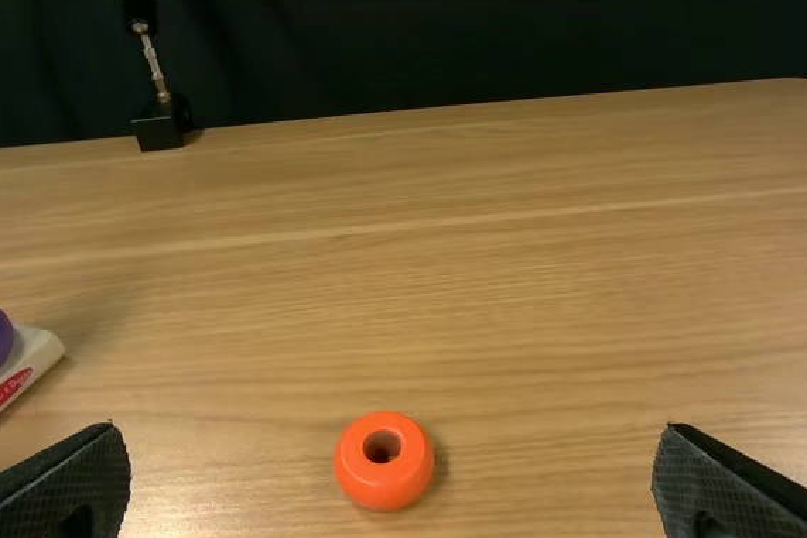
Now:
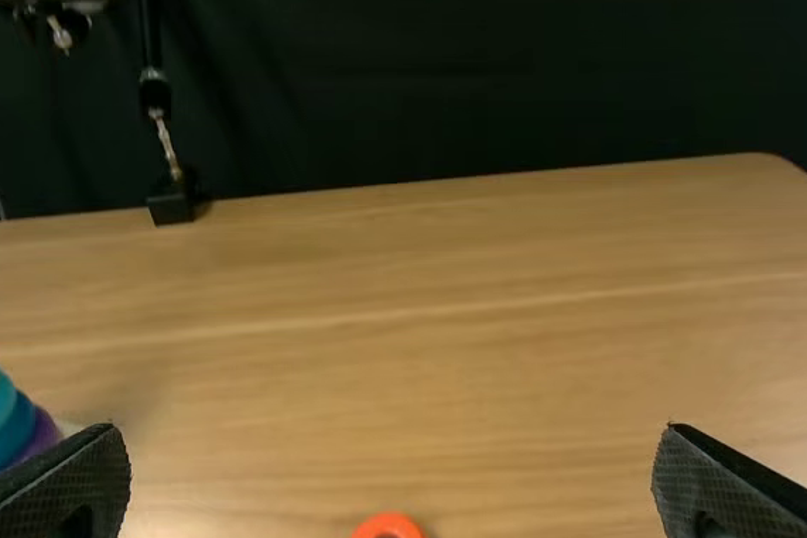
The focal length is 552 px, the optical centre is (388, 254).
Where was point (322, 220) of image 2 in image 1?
[319, 143]
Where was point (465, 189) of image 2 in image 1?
[472, 114]
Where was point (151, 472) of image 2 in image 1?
[121, 378]
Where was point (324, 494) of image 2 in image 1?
[312, 399]
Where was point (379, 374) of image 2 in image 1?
[377, 283]
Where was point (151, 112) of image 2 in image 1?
[136, 25]
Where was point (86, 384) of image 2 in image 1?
[56, 295]
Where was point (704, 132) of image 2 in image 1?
[729, 60]
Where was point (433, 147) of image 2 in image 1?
[438, 78]
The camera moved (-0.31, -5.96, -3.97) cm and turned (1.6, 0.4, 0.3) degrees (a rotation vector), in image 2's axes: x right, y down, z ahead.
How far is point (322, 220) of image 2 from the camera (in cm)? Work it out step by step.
In image 1: (319, 143)
Lens distortion: small
With the camera's turn undone = (319, 143) rotated by (-1.6, -0.4, -0.3) degrees = (315, 159)
Shift in y = 159 - 220 = -61 px
Pixels from centre = 159 - 254 = -95 px
Depth = (focal length * move down - pixels from centre * move ahead) / shift = (552 * (-5.96) - (-95) * (-3.97)) / (-61) = (-3289.92 - 377.15) / (-61) = -3667.07 / (-61) = 60.1 cm
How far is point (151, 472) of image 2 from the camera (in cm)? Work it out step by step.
In image 1: (121, 378)
Lens distortion: small
With the camera's turn undone = (121, 378) rotated by (-1.6, -0.4, -0.3) degrees = (115, 396)
Shift in y = 396 - 472 = -76 px
Pixels from centre = 396 - 254 = 142 px
Depth = (focal length * move down - pixels from centre * move ahead) / shift = (552 * (-5.96) - 142 * (-3.97)) / (-76) = (-3289.92 - (-563.74)) / (-76) = -2726.18 / (-76) = 35.9 cm
